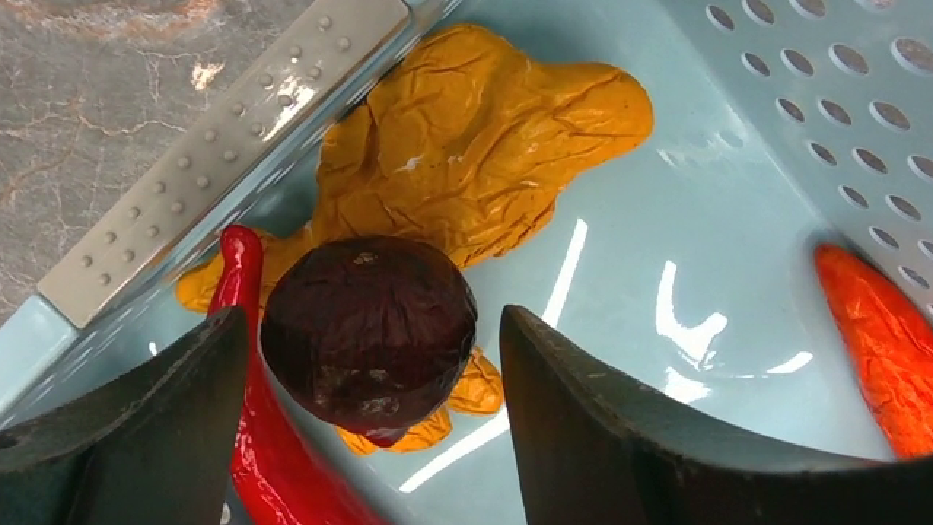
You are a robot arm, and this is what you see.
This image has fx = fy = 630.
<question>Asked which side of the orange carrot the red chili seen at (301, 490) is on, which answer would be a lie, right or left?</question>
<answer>right</answer>
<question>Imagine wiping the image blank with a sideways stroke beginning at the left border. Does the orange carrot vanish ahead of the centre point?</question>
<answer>no</answer>
